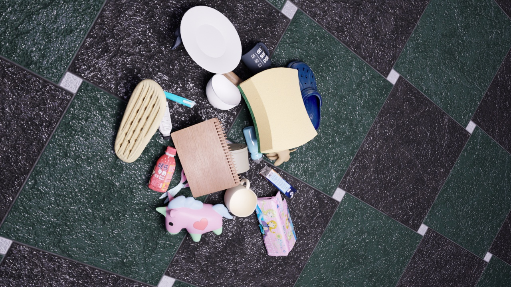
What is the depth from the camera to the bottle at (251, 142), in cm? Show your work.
Opposite edges: (247, 126), (259, 163)
Real size across the view: about 12.9 cm
Size in the image = sqrt((259 - 247)^2 + (163 - 126)^2) = 39 px
Focal length: about 370 px
Depth = focal length * real size / size in the image = 370 * 12.9 / 39 = 122.4 cm
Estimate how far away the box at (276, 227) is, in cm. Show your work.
Opposite edges: (268, 196), (284, 255)
Real size across the view: about 22.1 cm
Size in the image = sqrt((284 - 268)^2 + (255 - 196)^2) = 61 px
Depth = focal length * real size / size in the image = 370 * 22.1 / 61 = 134.0 cm
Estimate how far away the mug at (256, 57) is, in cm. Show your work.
Opposite edges: (247, 67), (268, 50)
Real size across the view: about 8.6 cm
Size in the image = sqrt((268 - 247)^2 + (67 - 50)^2) = 27 px
Depth = focal length * real size / size in the image = 370 * 8.6 / 27 = 117.9 cm
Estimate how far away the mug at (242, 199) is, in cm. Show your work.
Opposite edges: (234, 187), (248, 216)
Real size across the view: about 10.8 cm
Size in the image = sqrt((248 - 234)^2 + (216 - 187)^2) = 32 px
Depth = focal length * real size / size in the image = 370 * 10.8 / 32 = 124.9 cm
